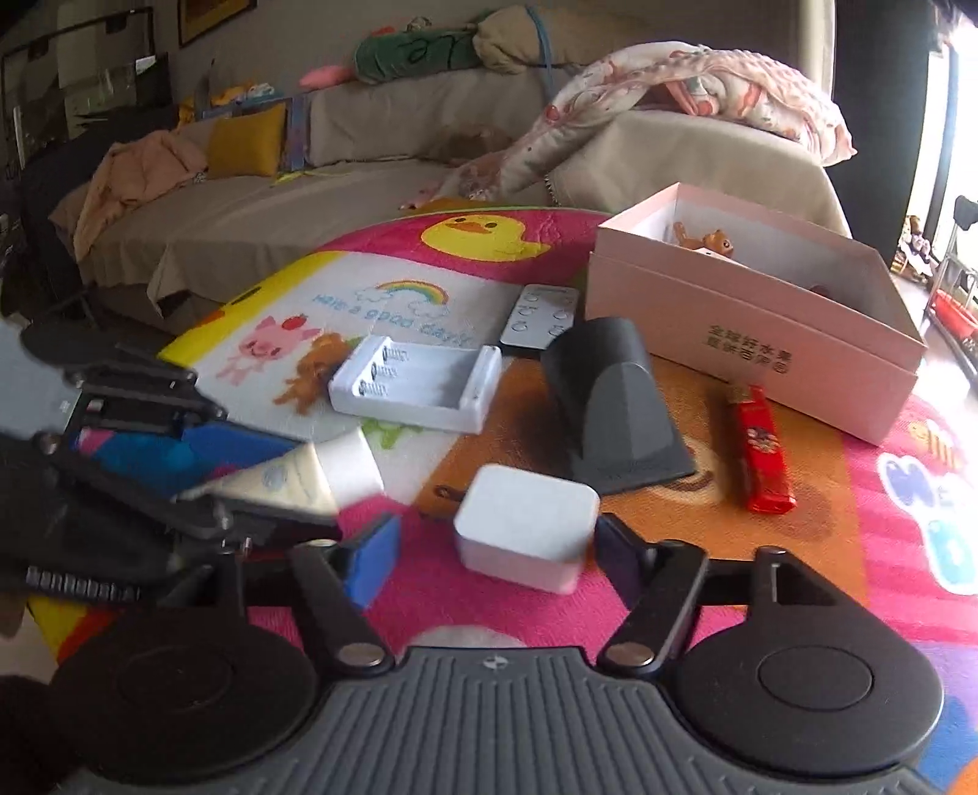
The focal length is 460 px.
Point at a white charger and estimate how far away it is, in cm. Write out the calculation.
Position in the image: (525, 525)
Edges: (458, 509), (588, 545)
Span in the image = √((588 − 458)² + (545 − 509)²) = 135 px
Physical span ≈ 4.1 cm
Depth = focal length × physical span / span in the image = 460 × 4.1 / 135 = 14.0 cm
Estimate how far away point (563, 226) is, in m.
0.429
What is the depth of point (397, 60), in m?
0.951
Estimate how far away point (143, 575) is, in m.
0.089
